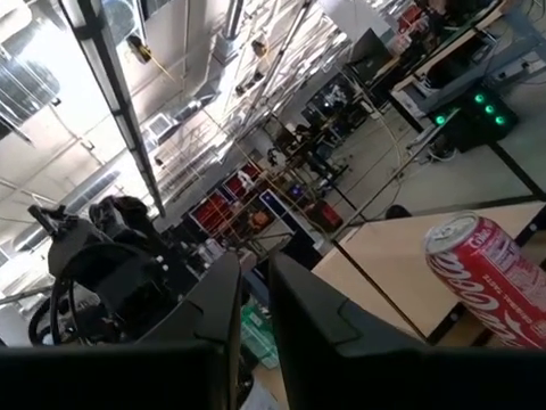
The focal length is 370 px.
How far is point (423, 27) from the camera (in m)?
3.41
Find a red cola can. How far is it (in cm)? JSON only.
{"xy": [502, 285], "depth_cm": 29.2}
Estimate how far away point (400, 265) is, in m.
0.52
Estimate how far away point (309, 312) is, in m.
0.07
